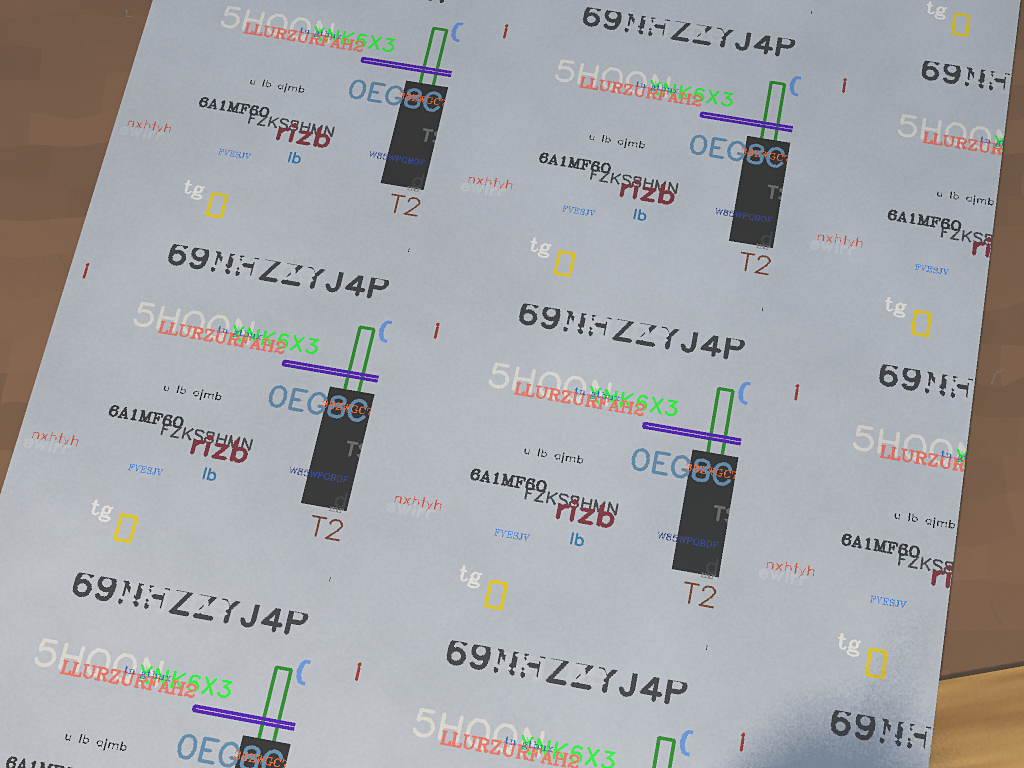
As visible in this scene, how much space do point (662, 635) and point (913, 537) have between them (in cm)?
6.0

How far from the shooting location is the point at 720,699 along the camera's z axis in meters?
0.50

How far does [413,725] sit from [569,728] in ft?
0.11

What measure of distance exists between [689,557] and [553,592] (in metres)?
0.03

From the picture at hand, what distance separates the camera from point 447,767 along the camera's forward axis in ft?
1.63

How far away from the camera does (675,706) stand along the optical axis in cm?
50.3

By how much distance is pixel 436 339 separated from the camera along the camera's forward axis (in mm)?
540

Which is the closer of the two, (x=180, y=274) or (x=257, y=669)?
(x=257, y=669)

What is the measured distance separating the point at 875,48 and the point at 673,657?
165 mm

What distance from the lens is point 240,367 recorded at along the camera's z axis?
0.54 m

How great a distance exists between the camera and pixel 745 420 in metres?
0.53

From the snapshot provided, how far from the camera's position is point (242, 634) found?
51.0cm

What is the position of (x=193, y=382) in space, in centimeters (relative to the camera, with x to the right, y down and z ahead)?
(-7.2, 0.0, 53.6)

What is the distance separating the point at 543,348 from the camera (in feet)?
1.77

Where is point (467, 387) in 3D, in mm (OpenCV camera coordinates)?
(-10, 1, 535)

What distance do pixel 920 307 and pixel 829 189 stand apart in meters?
0.04

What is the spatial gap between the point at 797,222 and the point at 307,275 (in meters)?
0.12

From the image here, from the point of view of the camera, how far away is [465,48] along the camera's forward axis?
0.57 m

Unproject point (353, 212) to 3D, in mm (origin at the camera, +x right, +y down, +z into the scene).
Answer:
(-37, -40, 555)
